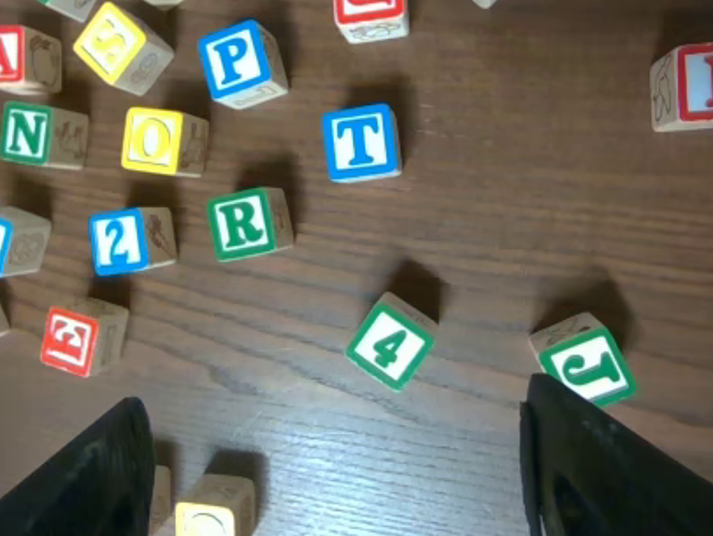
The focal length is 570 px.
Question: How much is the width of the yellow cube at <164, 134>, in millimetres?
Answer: 39 mm

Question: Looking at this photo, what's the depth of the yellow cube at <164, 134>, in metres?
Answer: 0.270 m

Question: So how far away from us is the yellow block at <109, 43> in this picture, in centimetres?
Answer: 27.6 cm

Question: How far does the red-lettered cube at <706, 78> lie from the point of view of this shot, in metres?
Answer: 0.216 m

